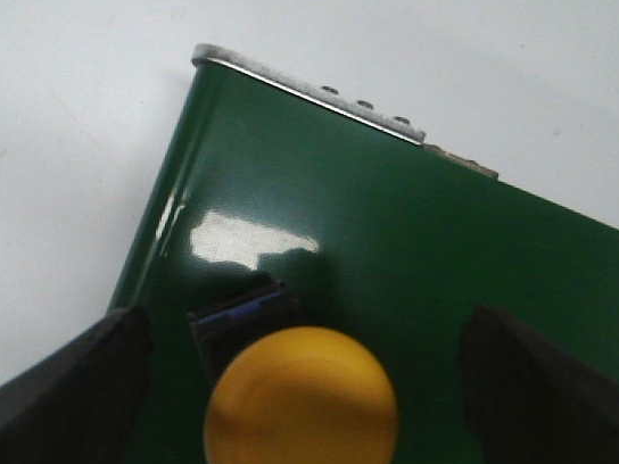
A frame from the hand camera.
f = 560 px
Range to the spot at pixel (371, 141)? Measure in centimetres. 18.9 cm.
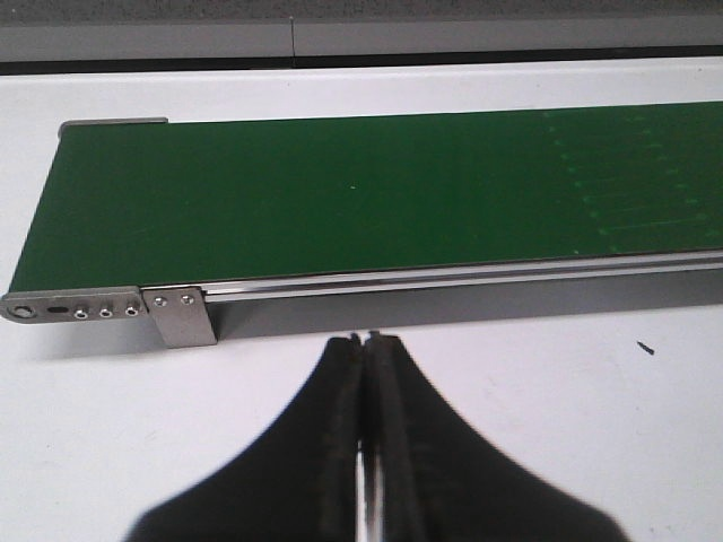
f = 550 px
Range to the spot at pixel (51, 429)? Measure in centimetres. 34.3 cm.
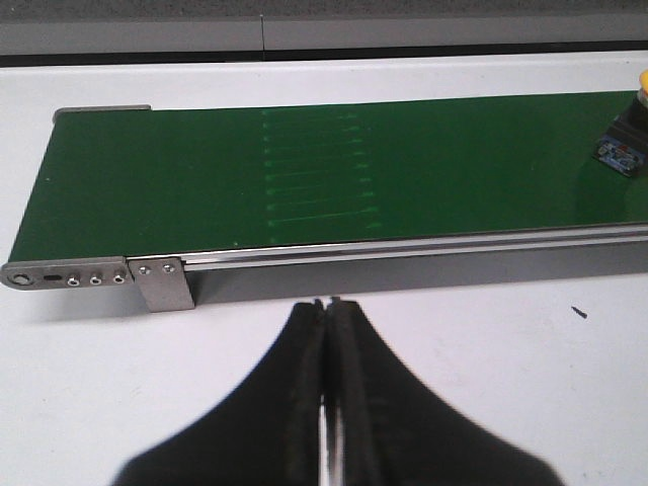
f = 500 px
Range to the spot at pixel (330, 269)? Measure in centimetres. 41.2 cm.
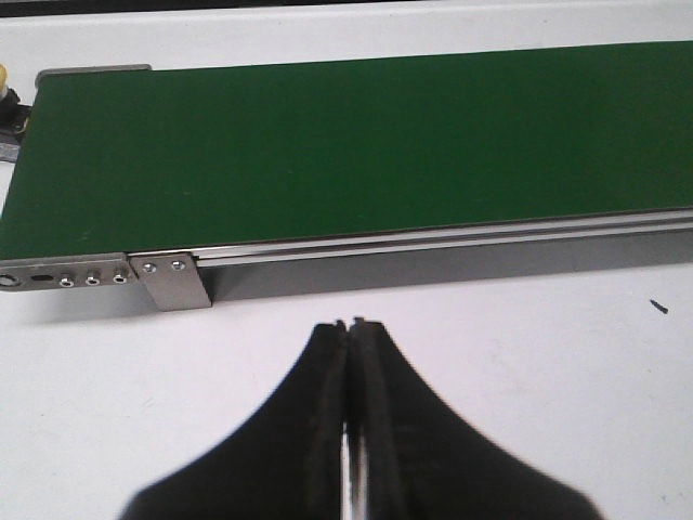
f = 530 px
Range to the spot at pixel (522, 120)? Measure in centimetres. 35.8 cm.
